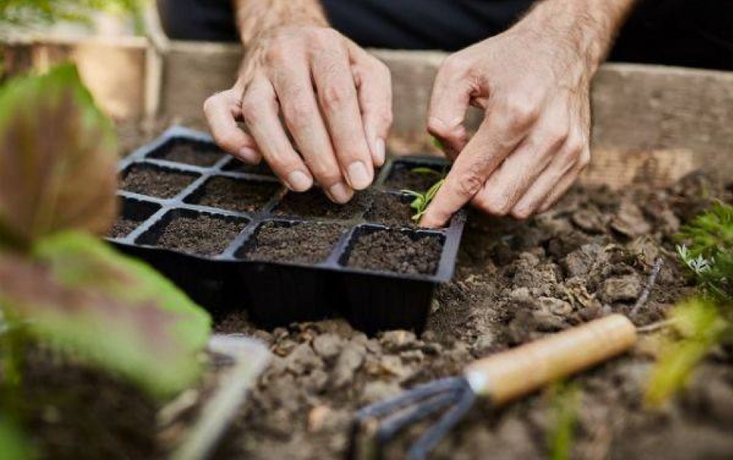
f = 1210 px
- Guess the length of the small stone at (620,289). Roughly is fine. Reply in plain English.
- The physical length of the small stone at (620,289) comes to roughly 1 inch.
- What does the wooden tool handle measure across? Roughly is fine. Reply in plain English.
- In reality, the wooden tool handle is 1 inch wide.
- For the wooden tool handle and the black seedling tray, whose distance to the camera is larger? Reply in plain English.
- Depth comparison of the wooden tool handle and the black seedling tray: the farther is the black seedling tray.
